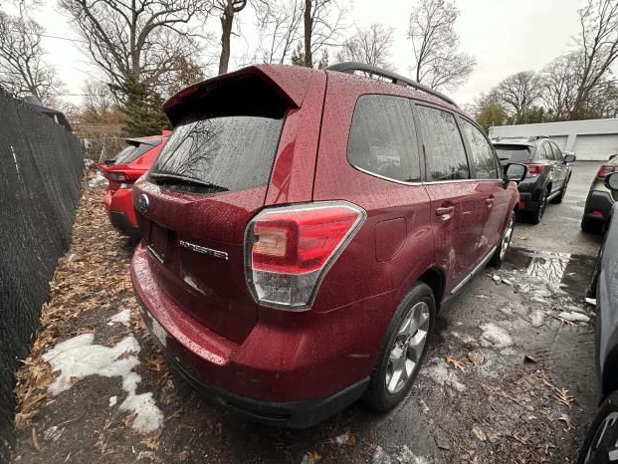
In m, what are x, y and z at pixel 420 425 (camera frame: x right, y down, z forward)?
(0.66, 1.15, 1.75)

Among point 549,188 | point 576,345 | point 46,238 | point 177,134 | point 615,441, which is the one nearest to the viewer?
point 615,441

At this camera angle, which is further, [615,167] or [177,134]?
[615,167]

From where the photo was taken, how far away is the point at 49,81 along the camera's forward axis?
1155 inches

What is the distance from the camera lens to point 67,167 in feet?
21.3

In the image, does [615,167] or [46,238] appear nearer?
[46,238]

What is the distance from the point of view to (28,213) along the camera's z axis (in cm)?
304

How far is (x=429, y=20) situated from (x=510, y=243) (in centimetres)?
3235

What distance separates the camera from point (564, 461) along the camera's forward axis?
1.58 meters

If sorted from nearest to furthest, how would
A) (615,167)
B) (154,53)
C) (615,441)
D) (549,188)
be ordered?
(615,441)
(615,167)
(549,188)
(154,53)

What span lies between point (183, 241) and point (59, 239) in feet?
12.6

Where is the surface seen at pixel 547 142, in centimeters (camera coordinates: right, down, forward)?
(564, -210, 695)

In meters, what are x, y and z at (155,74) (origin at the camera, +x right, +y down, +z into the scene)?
(-11.17, -11.49, 21.30)

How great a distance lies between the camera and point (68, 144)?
25.4 ft

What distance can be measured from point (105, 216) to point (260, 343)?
266 inches

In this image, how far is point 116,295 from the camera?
127 inches

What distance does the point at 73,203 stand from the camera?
19.5 feet

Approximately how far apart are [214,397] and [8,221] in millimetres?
2579

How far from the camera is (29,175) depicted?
3.43 metres

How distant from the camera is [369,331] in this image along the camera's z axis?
137 centimetres

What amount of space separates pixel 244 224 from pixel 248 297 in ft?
0.97

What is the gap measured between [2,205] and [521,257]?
6.13 meters
